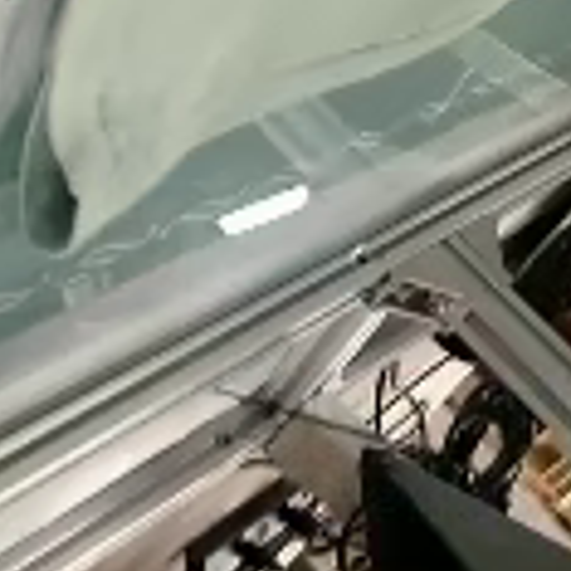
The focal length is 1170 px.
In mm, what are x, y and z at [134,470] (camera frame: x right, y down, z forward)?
(-61, 75, 469)

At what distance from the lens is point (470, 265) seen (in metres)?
0.466

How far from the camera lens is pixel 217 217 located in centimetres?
31.4

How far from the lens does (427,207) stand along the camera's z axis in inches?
18.41

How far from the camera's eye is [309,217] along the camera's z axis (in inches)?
14.55

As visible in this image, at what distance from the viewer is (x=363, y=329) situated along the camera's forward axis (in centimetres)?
51.0

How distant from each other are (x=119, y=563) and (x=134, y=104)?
41.9 cm

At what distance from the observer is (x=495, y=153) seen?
478 mm

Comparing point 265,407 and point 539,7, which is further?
point 265,407

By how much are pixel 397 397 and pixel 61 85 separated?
0.602m

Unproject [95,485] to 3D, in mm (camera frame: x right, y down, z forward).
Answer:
(-71, 76, 437)

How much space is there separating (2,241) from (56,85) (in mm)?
51

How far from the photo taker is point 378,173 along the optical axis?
384 mm

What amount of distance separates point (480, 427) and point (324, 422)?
93 mm

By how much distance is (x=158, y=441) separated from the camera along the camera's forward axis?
45.0 cm

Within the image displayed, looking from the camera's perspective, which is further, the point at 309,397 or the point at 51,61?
the point at 309,397

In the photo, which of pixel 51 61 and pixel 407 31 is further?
pixel 407 31

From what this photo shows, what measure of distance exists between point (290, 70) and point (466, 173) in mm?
215

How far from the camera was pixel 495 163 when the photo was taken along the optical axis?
1.618ft

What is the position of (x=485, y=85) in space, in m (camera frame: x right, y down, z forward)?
(0.064, -0.065, 0.392)

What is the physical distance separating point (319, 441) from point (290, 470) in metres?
0.024

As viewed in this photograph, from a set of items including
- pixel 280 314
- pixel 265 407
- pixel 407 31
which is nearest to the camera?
pixel 407 31

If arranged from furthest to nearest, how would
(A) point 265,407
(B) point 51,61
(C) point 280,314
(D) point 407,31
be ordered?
(A) point 265,407
(C) point 280,314
(D) point 407,31
(B) point 51,61
